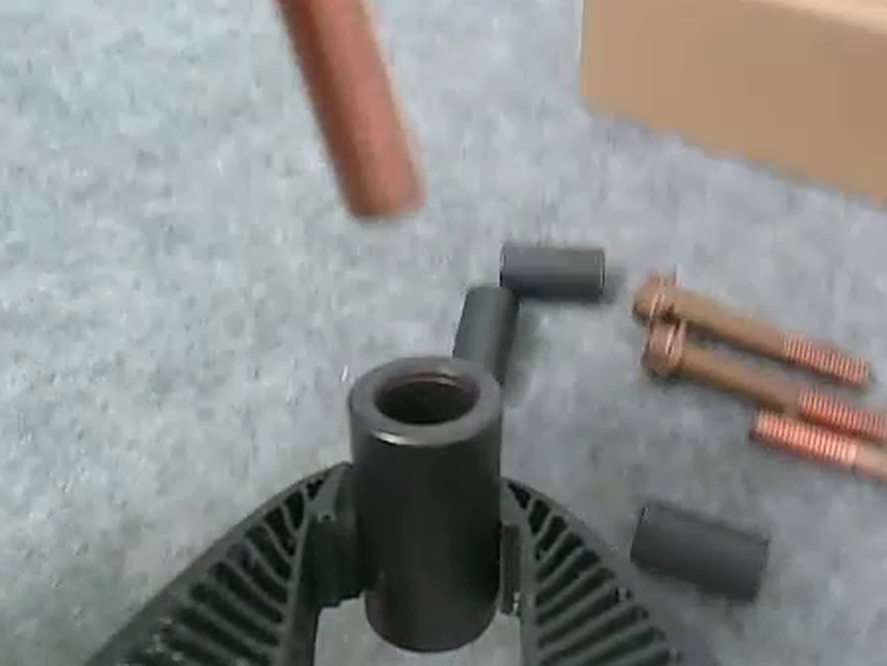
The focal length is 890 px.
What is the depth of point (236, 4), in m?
0.398
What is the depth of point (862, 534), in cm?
25.2
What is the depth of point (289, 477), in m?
0.268
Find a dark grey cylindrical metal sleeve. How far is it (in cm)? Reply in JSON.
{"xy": [427, 487], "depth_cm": 11.0}
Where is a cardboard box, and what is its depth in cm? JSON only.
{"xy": [870, 34], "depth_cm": 27.3}
